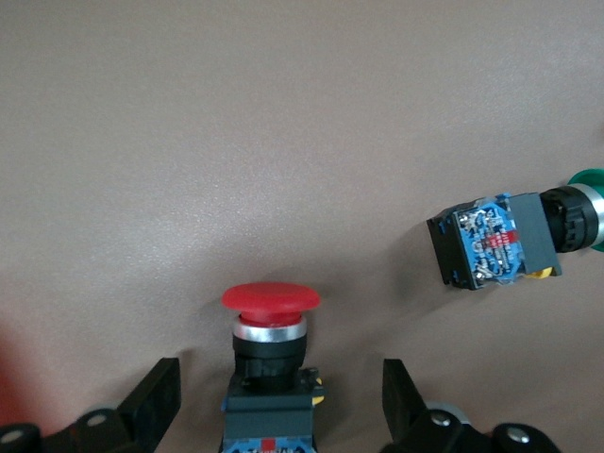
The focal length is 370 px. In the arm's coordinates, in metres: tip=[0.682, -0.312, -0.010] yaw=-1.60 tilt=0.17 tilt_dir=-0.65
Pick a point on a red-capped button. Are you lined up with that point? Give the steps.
Red-capped button: at (267, 304)
Spot straight below the gripper: (282, 368)
Error right in the picture ≈ -0.006 m
Error up in the picture ≈ 0.034 m
Picture right, in the arm's axes = (cos(yaw), sin(yaw)) = (cos(-1.60), sin(-1.60)) = (-0.029, -1.000)
Picture up, in the arm's axes = (-sin(yaw), cos(yaw)) = (1.000, -0.029)
Move = error right * picture right + error up * picture up = -0.006 * (-0.029, -1.000) + 0.034 * (1.000, -0.029) = (0.034, 0.005) m
Target = tip + move = (0.682, -0.312) + (0.034, 0.005) = (0.716, -0.307) m
Length of the move = sqrt(0.034^2 + 0.005^2) = 0.034 m
Lined up (within 0.02 m)? 0.034 >= 0.02, so no
